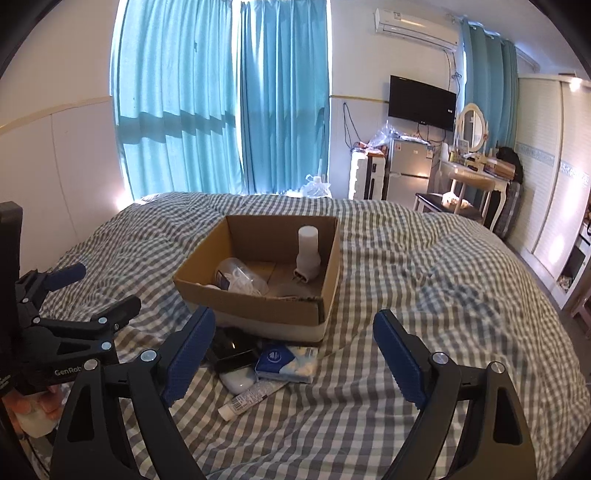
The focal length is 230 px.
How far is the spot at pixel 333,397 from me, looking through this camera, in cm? 21.6
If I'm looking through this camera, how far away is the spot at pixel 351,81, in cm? 170.9
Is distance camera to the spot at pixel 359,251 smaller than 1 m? yes
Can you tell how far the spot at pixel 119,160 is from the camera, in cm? 74.5
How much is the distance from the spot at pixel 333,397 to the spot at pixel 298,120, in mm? 2387
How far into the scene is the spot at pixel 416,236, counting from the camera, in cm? 54.1
